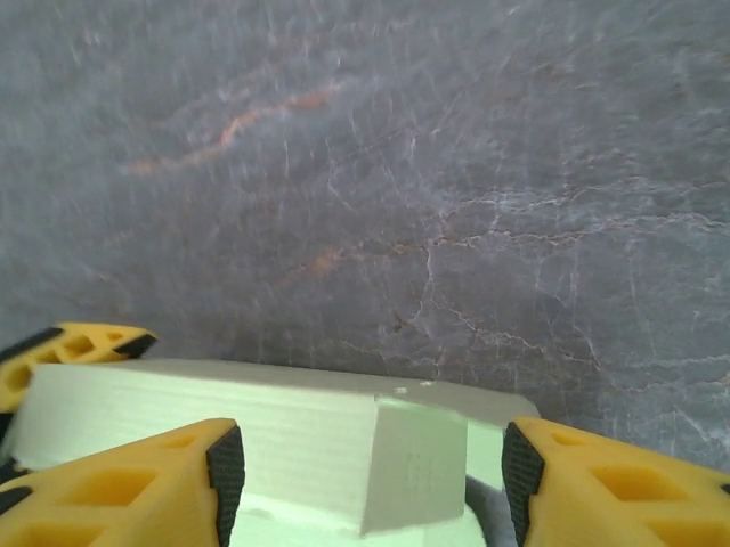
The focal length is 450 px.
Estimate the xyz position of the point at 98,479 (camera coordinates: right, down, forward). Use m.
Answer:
(-0.042, 0.033, 0.069)

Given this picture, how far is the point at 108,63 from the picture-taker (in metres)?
0.342

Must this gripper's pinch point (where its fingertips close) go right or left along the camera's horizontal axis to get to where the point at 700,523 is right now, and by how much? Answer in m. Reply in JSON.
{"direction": "right", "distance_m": 0.042}

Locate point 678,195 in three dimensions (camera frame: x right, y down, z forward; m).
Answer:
(0.136, -0.033, 0.195)

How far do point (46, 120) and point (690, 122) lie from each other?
1.463 ft

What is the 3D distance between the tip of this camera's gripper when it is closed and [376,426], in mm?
38

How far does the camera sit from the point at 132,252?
0.313 metres

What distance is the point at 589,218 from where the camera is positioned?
208 millimetres

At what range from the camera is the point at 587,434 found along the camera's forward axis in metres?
0.080

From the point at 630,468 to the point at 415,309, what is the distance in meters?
0.166

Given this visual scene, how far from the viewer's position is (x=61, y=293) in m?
0.338

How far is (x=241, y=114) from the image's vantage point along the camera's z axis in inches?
11.38

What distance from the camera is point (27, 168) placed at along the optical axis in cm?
36.7

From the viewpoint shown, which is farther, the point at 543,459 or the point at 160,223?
the point at 160,223

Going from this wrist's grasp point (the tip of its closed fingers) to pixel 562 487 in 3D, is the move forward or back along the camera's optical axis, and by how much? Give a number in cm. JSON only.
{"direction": "back", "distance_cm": 2.8}

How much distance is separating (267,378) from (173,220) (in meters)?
0.182

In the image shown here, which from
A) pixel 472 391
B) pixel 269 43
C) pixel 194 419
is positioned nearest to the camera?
pixel 194 419

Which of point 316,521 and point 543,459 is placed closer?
point 543,459

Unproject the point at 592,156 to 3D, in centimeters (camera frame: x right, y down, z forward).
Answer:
(10.5, -5.4, 21.0)

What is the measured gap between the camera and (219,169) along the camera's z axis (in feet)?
0.957

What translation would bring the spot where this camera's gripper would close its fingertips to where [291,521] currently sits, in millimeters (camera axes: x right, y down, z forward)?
(-23, 38, 36)

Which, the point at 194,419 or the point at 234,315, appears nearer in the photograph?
the point at 194,419

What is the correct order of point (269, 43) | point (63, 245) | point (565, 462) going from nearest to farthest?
1. point (565, 462)
2. point (269, 43)
3. point (63, 245)

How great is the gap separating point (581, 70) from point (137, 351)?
254mm

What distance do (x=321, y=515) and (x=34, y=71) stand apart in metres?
0.439

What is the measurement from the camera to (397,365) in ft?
0.771

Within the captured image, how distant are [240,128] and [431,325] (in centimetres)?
17.7
